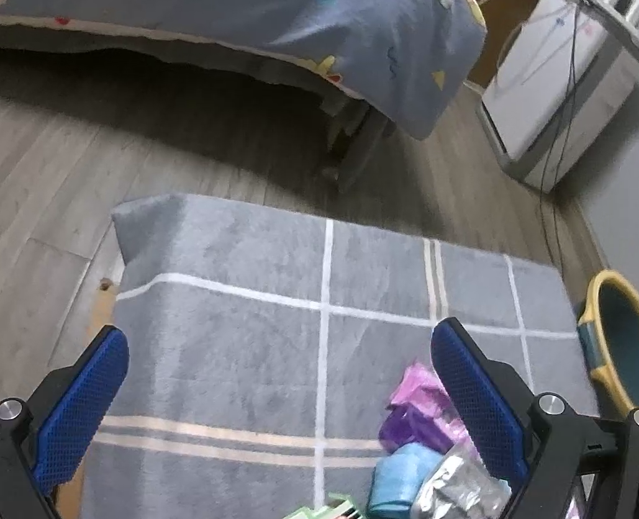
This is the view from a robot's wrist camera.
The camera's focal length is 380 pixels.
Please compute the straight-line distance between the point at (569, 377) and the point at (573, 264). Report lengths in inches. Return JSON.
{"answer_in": 29.2}
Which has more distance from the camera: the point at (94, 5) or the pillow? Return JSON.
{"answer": null}
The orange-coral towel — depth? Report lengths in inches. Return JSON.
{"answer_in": null}
